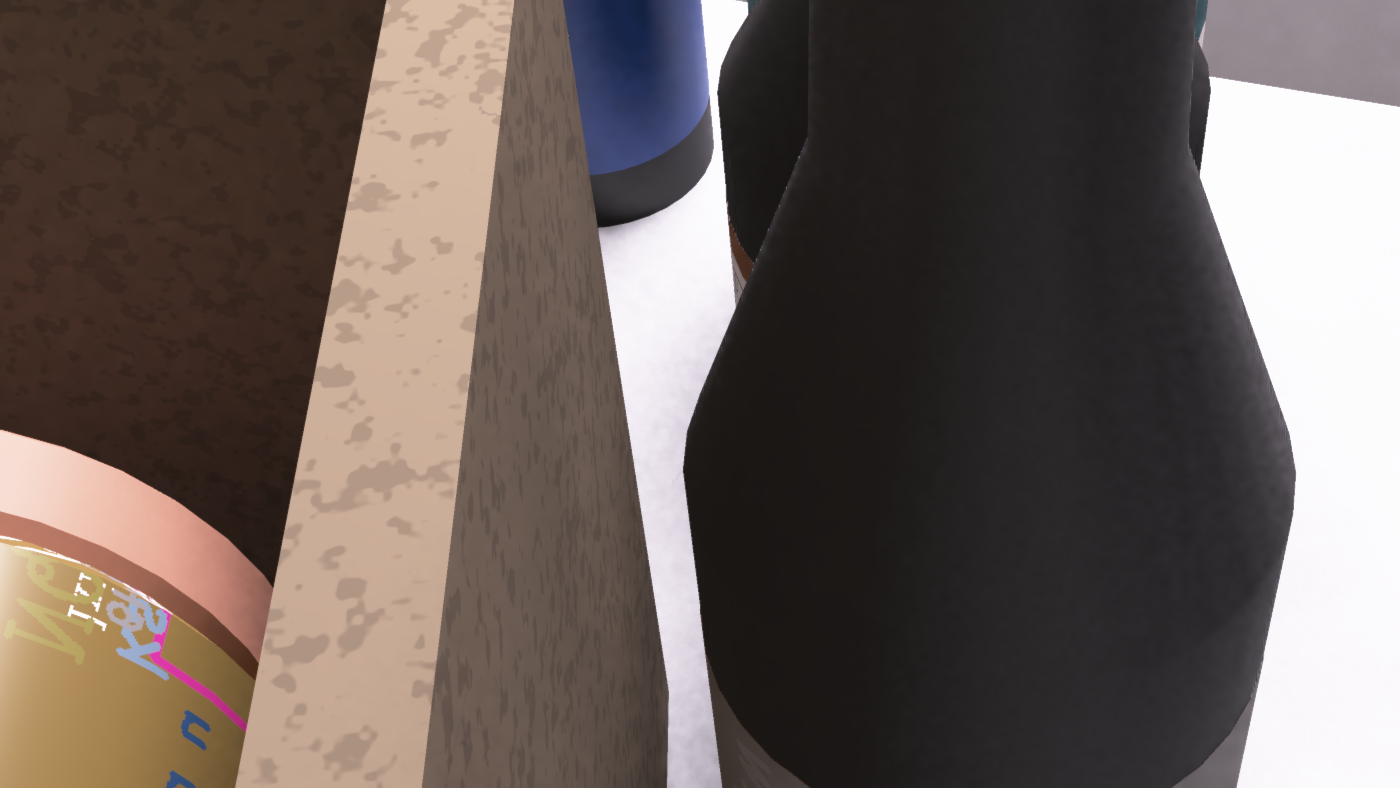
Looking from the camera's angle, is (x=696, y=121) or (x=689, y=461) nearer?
(x=689, y=461)

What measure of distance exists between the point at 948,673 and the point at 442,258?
58mm

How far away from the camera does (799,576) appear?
181 millimetres

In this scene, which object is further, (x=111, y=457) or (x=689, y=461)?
(x=111, y=457)

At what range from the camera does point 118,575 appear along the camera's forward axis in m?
0.218

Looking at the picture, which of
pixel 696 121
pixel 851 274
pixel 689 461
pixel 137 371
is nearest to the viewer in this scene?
pixel 851 274

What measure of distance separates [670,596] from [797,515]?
18.8cm

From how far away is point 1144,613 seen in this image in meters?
0.177

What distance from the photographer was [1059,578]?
0.567 ft

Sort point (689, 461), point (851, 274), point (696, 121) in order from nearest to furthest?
point (851, 274) → point (689, 461) → point (696, 121)

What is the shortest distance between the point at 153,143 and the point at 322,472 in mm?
99

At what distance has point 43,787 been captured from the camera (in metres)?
0.191

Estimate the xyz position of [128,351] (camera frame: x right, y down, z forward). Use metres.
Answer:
(-0.077, -0.006, 0.271)

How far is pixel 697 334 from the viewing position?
410 mm

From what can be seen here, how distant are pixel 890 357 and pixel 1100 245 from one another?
0.77 inches

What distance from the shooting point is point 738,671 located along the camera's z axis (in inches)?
7.84

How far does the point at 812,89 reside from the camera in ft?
0.535

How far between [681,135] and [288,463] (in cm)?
16.6

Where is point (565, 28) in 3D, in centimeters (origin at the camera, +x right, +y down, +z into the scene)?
(-1.7, -4.5, 24.6)

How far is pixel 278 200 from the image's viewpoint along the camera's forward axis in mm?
251

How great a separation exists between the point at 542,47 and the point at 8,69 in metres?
0.065

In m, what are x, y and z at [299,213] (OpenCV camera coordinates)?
(-0.050, -0.023, 0.252)
